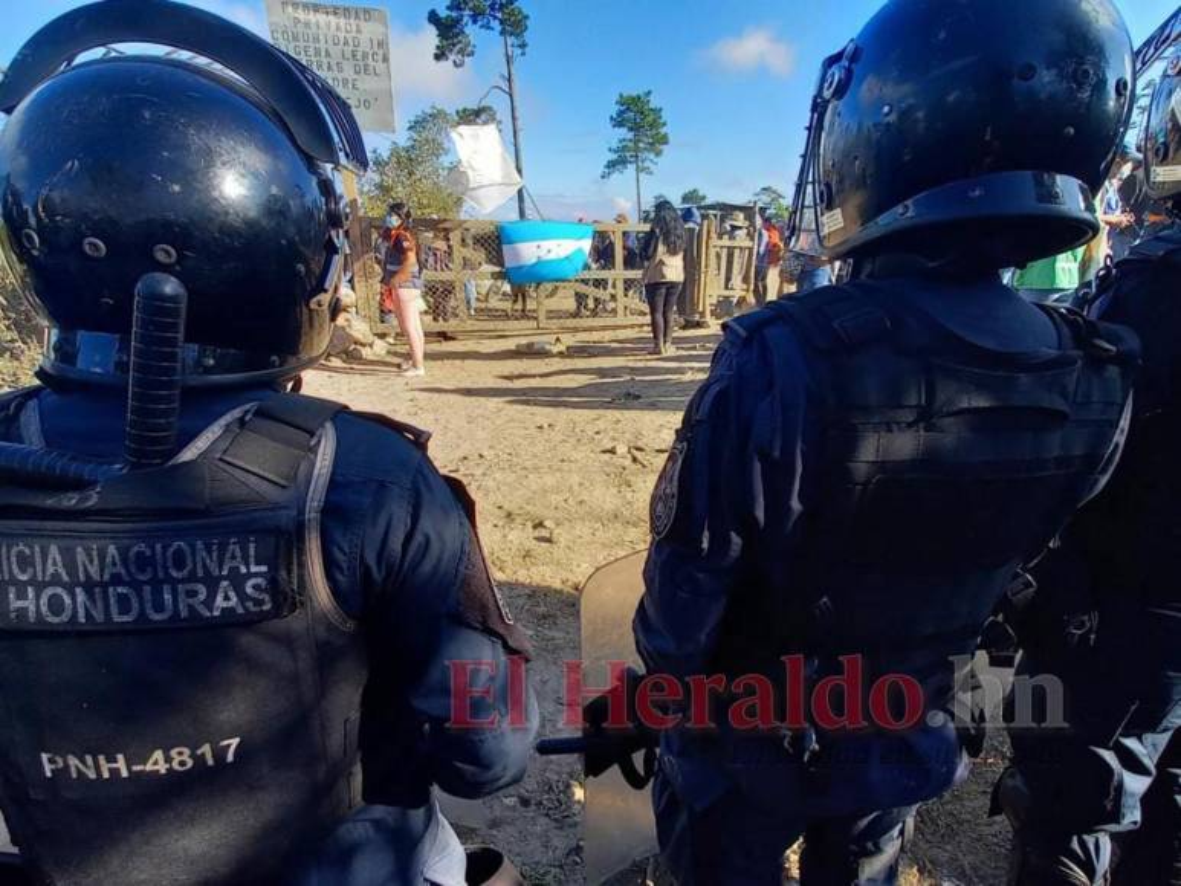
The estimated width of the black tactical vest at (925, 477) is 43.8 centimeters.
The range from the camera to the black tactical vest at (925, 477) is 88.4 centimeters.
